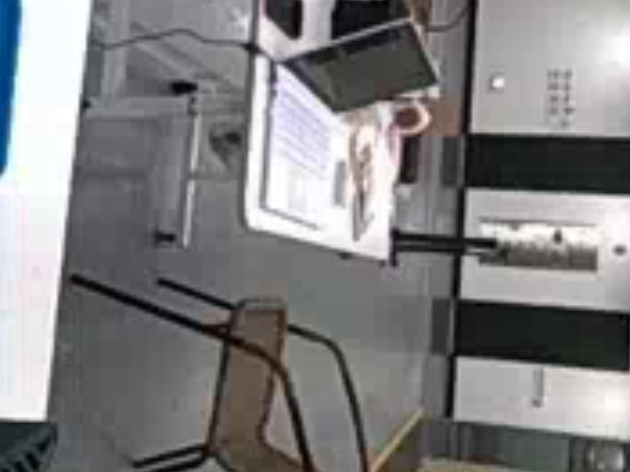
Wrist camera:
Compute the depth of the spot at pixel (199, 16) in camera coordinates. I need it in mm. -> 2660
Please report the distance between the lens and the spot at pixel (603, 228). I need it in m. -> 8.584
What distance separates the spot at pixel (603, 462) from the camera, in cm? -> 909.9
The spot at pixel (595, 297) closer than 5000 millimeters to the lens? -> no
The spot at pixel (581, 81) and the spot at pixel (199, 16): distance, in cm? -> 642.7
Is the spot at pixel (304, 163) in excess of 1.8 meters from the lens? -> no
